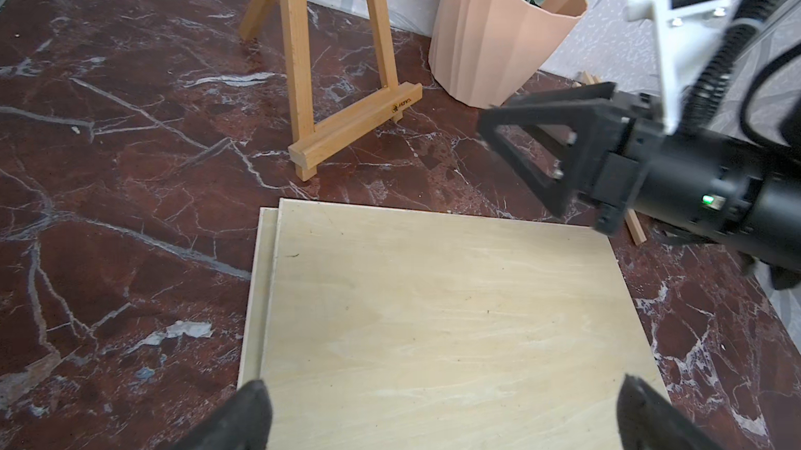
Measured at the fingertips, my distance to the easel near (294, 40) is 314mm.
